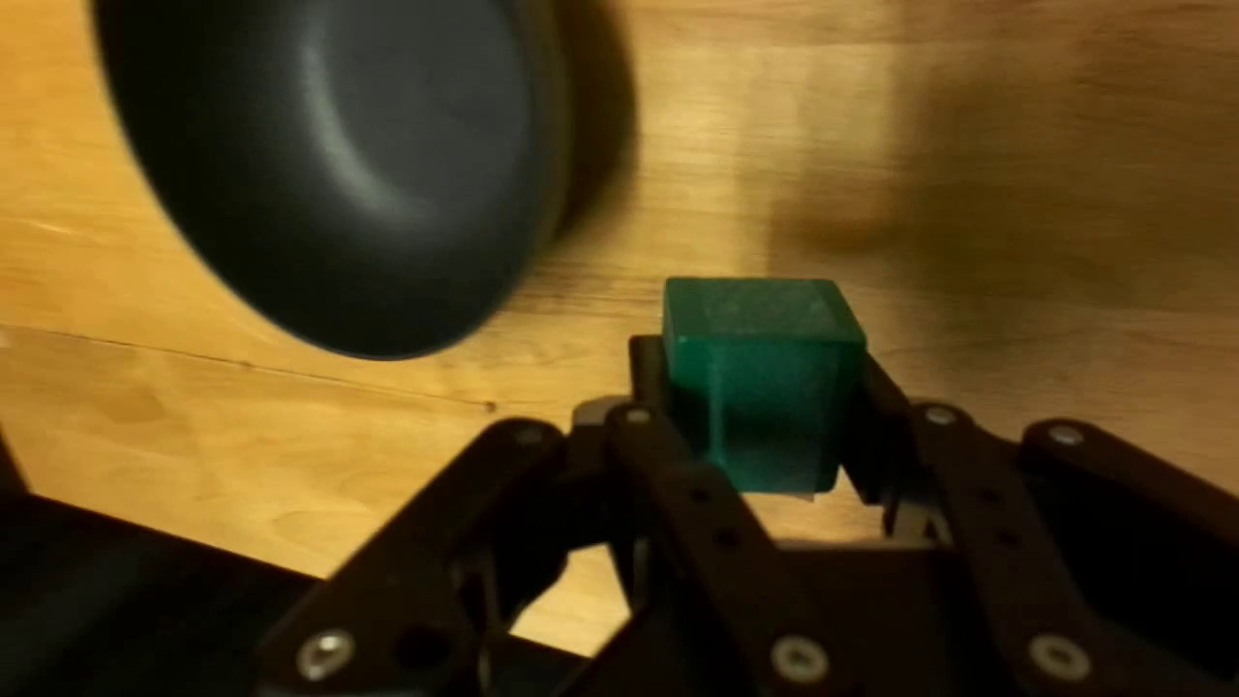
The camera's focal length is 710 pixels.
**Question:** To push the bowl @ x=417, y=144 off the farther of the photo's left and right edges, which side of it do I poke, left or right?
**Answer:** Left.

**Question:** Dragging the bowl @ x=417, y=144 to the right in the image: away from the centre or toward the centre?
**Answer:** Toward the centre.

